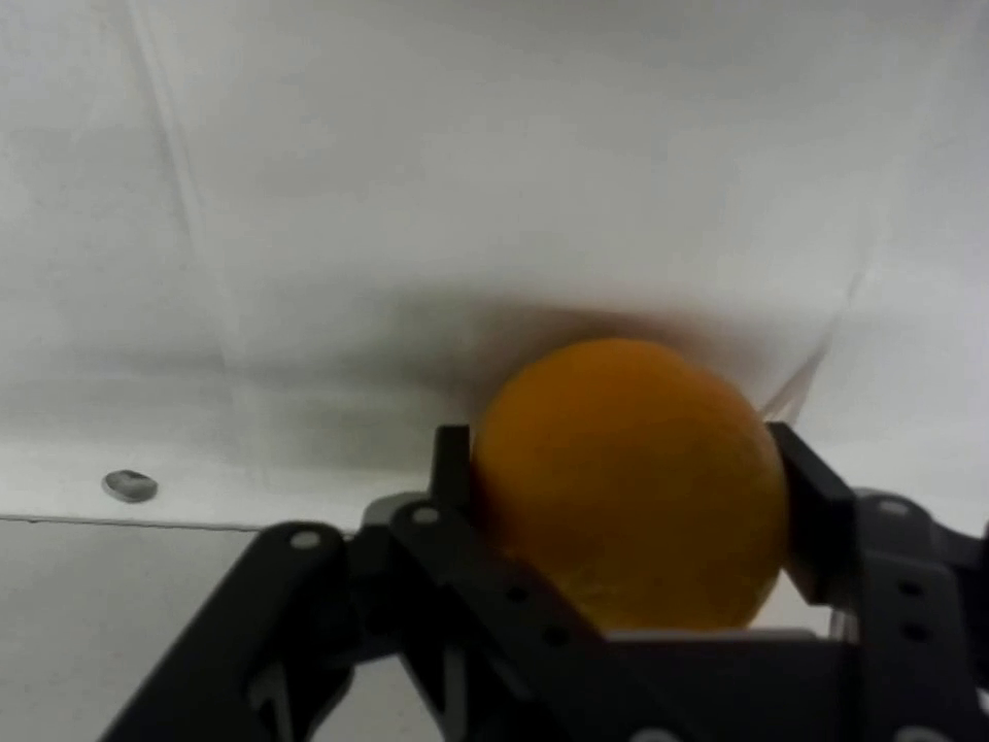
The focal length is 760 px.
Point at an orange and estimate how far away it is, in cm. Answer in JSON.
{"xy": [627, 462], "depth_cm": 13.7}
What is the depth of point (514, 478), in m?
0.14
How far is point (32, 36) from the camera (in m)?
0.11
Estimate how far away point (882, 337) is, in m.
0.16
